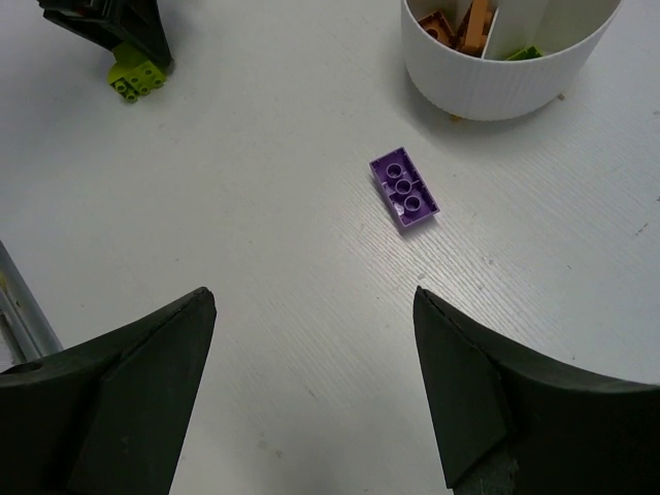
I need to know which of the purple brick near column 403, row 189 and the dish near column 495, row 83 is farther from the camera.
the purple brick
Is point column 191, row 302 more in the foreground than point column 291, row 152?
yes
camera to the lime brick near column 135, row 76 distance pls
about 15.9 inches
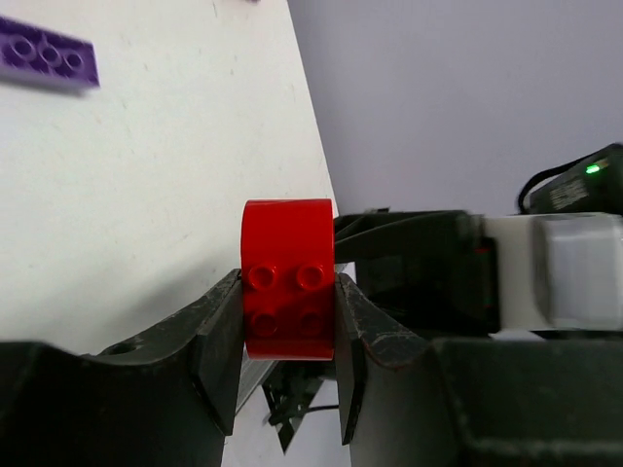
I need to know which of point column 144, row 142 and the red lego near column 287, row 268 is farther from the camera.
point column 144, row 142
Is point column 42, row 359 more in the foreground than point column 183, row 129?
yes
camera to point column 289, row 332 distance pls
about 5.3 inches
